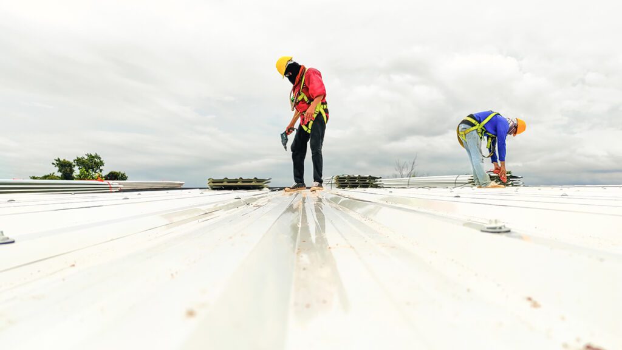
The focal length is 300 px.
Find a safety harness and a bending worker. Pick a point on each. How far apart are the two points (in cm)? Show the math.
Safety harness: at (304, 98), depth ≈ 359.6 cm
Bending worker: at (310, 120), depth ≈ 338.6 cm
Gap across the image ≈ 30.4 cm
Depth gap = 359.6 − 338.6 = 21.0 cm
Straight-line distance = √(gap across the image² + depth gap²) = √(30.4² + 21.0²) = 36.9 cm
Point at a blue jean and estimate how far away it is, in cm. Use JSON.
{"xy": [475, 156], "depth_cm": 428.0}
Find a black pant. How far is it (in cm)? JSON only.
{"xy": [314, 150], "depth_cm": 351.3}
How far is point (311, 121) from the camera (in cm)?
345.1
